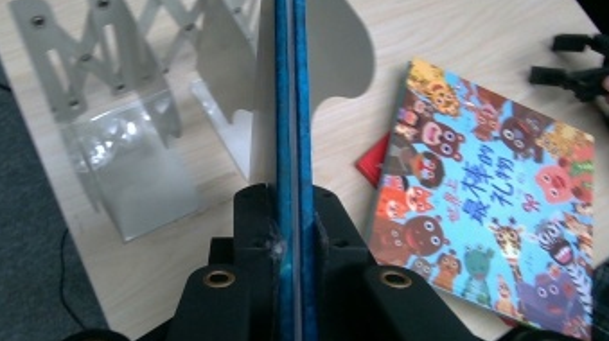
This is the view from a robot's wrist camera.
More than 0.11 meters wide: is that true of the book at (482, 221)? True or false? true
